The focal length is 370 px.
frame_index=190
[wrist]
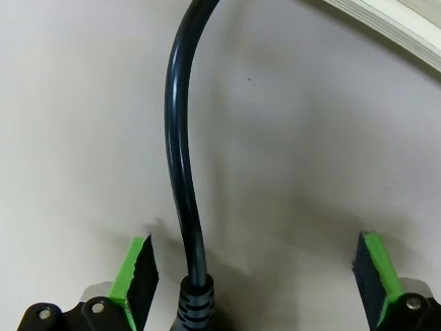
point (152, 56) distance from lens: 0.144 metres
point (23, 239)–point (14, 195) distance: 0.025 metres
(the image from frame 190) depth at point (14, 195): 0.173 metres
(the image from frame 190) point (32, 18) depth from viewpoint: 0.151 metres
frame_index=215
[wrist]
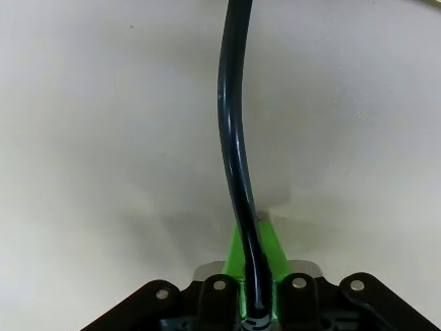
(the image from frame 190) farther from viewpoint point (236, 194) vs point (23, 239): point (23, 239)
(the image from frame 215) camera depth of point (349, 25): 0.124 metres
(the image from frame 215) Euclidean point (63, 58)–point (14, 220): 0.091 metres
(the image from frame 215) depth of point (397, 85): 0.131 metres
